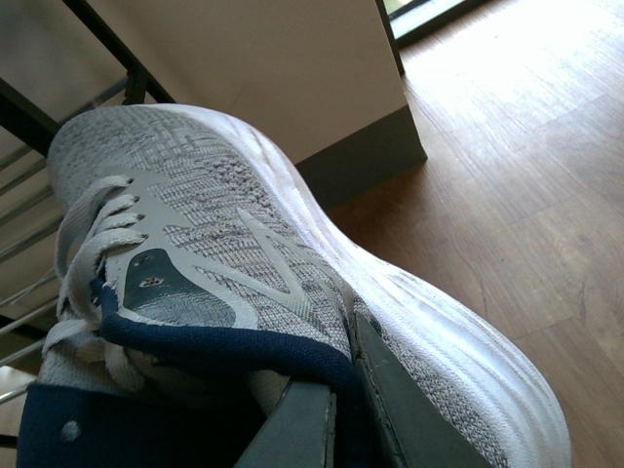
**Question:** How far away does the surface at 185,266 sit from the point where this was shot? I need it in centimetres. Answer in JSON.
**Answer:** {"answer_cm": 10}

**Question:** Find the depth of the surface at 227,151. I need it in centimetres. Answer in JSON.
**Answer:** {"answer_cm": 16}

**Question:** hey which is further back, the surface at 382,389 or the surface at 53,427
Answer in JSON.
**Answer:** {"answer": "surface at 53,427"}

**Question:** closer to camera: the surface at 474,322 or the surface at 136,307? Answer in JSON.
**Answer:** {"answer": "surface at 136,307"}

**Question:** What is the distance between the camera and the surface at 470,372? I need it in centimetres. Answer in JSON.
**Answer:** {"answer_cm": 11}

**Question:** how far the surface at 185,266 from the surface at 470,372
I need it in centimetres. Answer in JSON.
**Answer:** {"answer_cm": 8}

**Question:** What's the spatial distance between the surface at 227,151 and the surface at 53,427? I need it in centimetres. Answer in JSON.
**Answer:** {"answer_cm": 11}

